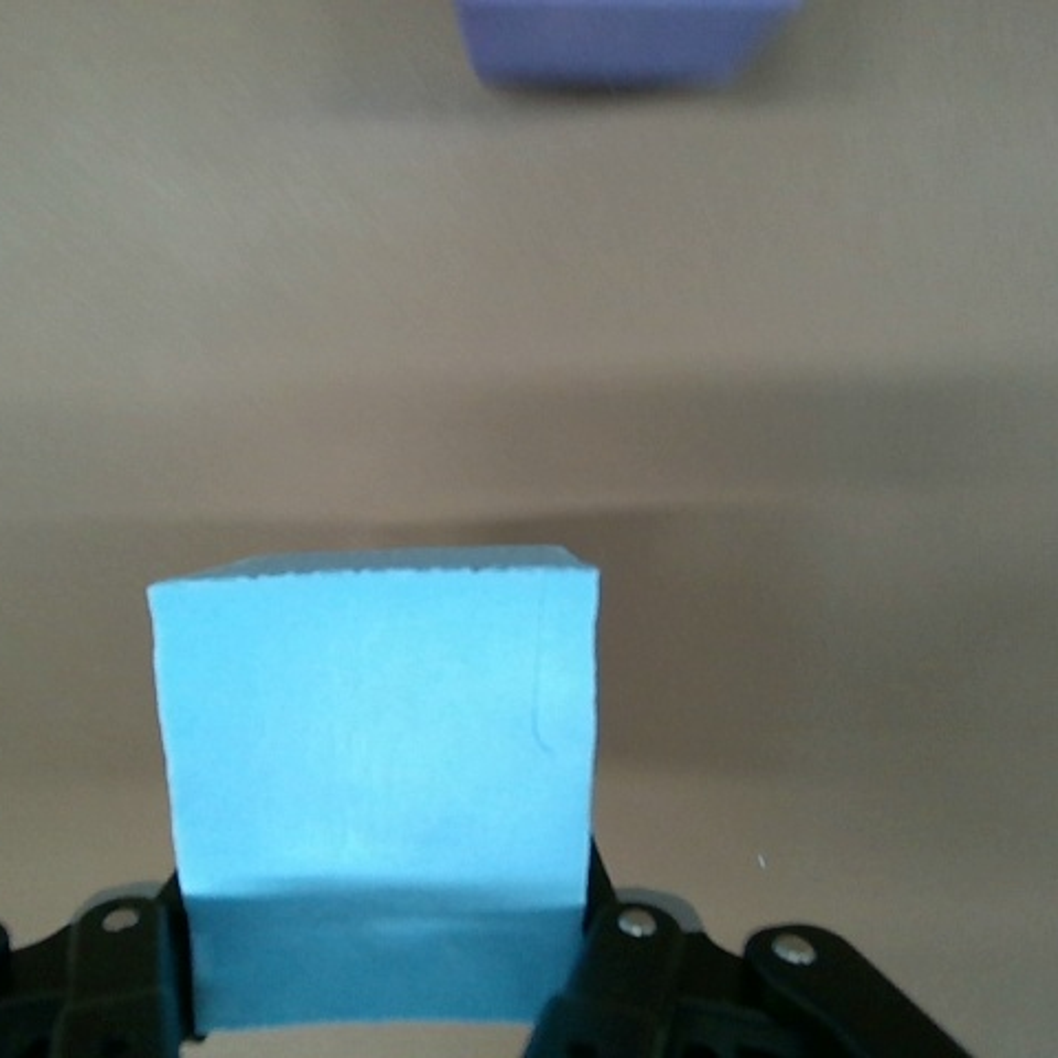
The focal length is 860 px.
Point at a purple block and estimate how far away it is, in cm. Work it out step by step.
Pixel: (527, 42)
Opposite edges: (468, 42), (763, 42)
Apparent size = 763 - 468 = 295 px
Physical size ≈ 6.0 cm
Distance = focal length * physical size / apparent size = 860 * 6.0 / 295 = 17.5 cm
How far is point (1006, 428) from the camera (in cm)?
22.2
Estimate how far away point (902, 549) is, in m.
0.232
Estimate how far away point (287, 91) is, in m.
0.210
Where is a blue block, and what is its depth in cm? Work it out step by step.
Pixel: (380, 721)
Opposite edges: (169, 794), (590, 782)
Apparent size = sqrt((590 - 169)^2 + (794 - 782)^2) = 421 px
Physical size ≈ 5.7 cm
Distance = focal length * physical size / apparent size = 860 * 5.7 / 421 = 11.6 cm
